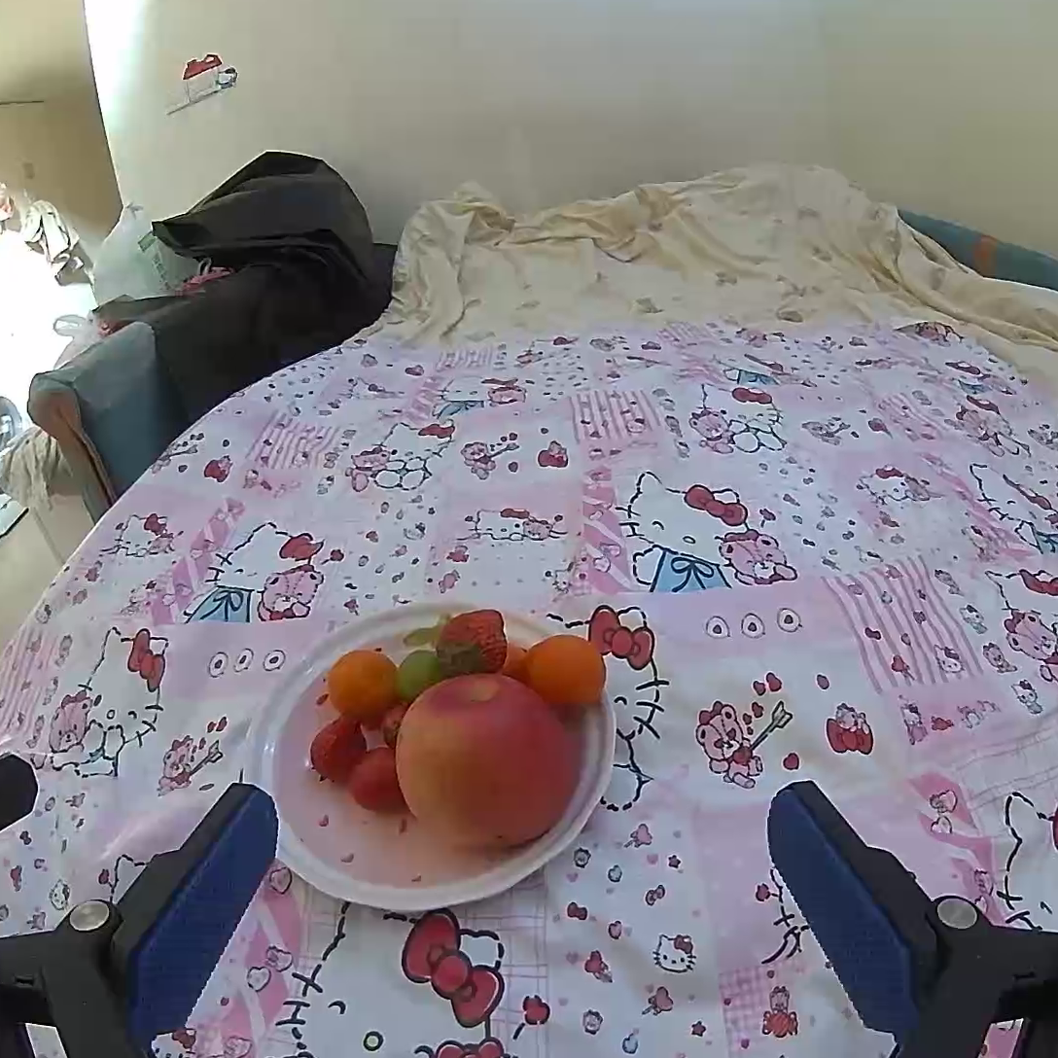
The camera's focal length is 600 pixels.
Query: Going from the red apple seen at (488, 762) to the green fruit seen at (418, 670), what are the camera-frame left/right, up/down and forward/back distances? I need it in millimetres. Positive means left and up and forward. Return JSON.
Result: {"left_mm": 39, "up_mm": 32, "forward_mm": 65}
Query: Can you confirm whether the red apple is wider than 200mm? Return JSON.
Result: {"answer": false}
